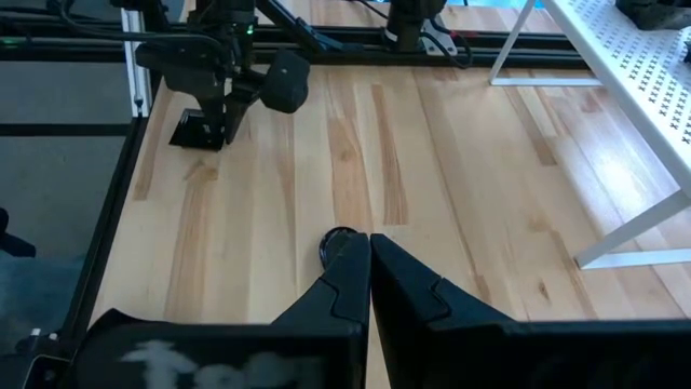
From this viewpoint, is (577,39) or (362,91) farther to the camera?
(362,91)

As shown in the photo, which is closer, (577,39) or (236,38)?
(236,38)

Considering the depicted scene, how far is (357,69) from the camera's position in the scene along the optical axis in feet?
1.777

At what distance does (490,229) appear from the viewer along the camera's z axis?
15.91 inches

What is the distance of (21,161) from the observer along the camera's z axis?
1.339 m

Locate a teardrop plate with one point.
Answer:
[336,240]

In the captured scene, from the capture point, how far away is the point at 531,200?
0.433 metres

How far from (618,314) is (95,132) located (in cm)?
174.9

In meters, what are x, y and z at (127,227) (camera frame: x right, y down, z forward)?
(-0.227, 0.038, 0.367)

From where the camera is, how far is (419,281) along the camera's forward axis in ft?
0.240

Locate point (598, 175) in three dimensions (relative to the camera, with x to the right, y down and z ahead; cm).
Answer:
(34.1, -2.2, 46.5)

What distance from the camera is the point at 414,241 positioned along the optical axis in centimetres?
38.8

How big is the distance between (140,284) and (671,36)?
2.010ft

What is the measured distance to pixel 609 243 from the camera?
0.344m

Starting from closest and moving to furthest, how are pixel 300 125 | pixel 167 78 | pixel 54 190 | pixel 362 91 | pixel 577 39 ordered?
pixel 167 78 < pixel 577 39 < pixel 300 125 < pixel 362 91 < pixel 54 190

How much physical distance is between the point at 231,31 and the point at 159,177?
187 mm

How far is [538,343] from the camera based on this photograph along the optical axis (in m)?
0.034

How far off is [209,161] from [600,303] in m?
0.462
